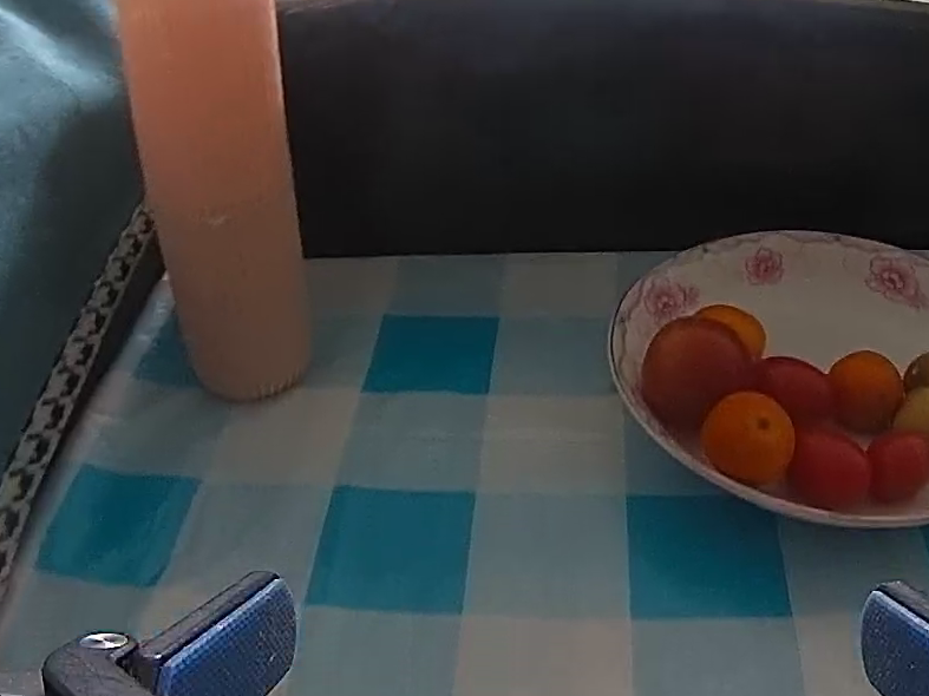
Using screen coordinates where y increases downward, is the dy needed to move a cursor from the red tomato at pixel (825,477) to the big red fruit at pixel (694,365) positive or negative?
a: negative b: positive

a

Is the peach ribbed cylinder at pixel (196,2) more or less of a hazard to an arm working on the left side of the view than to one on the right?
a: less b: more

b

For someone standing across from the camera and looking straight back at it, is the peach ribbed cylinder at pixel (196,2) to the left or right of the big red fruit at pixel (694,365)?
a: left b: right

b

